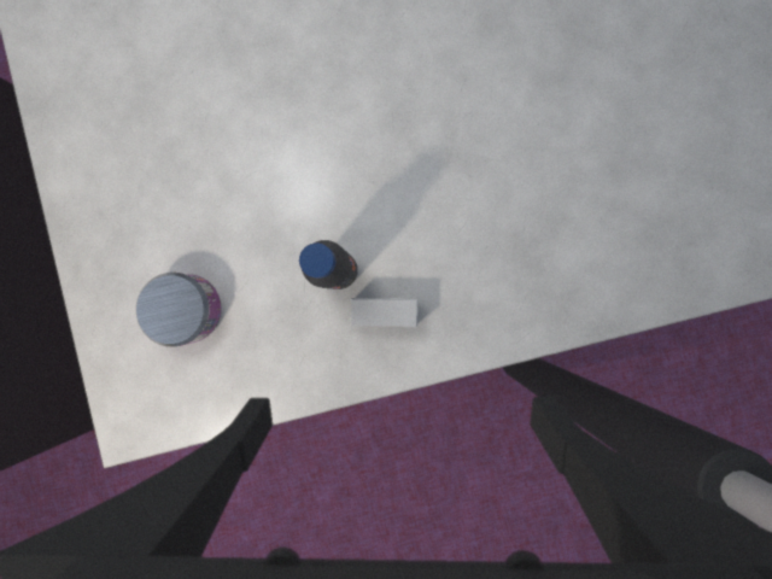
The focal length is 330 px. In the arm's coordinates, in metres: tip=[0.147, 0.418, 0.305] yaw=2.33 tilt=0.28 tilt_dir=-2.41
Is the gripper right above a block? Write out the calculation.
Block: at (384, 313)
Spot straight below the gripper: (396, 326)
Offset right in the image ≈ -0.014 m
Offset up in the image ≈ 0.017 m
Image right, in the arm's axes = (cos(yaw), sin(yaw)) = (cos(2.33), sin(2.33)) = (-0.688, 0.725)
Image up, in the arm's axes = (-sin(yaw), cos(yaw)) = (-0.725, -0.688)
Move = offset right × image right + offset up × image up = -0.014 × (-0.688, 0.725) + 0.017 × (-0.725, -0.688) = (-0.003, -0.022) m
New position = tip + move = (0.147, 0.418) + (-0.003, -0.022) = (0.144, 0.396) m
Distance to move = √((-0.003)² + (-0.022)²) = 0.022 m
Lined up (within 0.02 m)? 0.022 ≥ 0.02, so no
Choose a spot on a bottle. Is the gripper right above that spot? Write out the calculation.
Bottle: at (325, 263)
Spot straight below the gripper: (396, 326)
Offset right in the image ≈ -0.061 m
Offset up in the image ≈ 0.065 m
Image right, in the arm's axes = (cos(yaw), sin(yaw)) = (cos(2.33), sin(2.33)) = (-0.688, 0.725)
Image up, in the arm's axes = (-sin(yaw), cos(yaw)) = (-0.725, -0.688)
Move = offset right × image right + offset up × image up = -0.061 × (-0.688, 0.725) + 0.065 × (-0.725, -0.688) = (-0.005, -0.089) m
New position = tip + move = (0.147, 0.418) + (-0.005, -0.089) = (0.142, 0.329) m
Distance to move = √((-0.005)² + (-0.089)²) = 0.089 m
Lined up (within 0.02 m)? 0.089 ≥ 0.02, so no
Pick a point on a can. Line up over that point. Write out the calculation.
Can: at (177, 309)
Spot straight below the gripper: (396, 326)
Offset right in the image ≈ -0.245 m
Offset up in the image ≈ 0.024 m
Image right, in the arm's axes = (cos(yaw), sin(yaw)) = (cos(2.33), sin(2.33)) = (-0.688, 0.725)
Image up, in the arm's axes = (-sin(yaw), cos(yaw)) = (-0.725, -0.688)
Move = offset right × image right + offset up × image up = -0.245 × (-0.688, 0.725) + 0.024 × (-0.725, -0.688) = (0.151, -0.194) m
New position = tip + move = (0.147, 0.418) + (0.151, -0.194) = (0.298, 0.224) m
Distance to move = √(0.151² + (-0.194)²) = 0.246 m
Already lined up (within 0.02 m)? 0.246 ≥ 0.02, so no
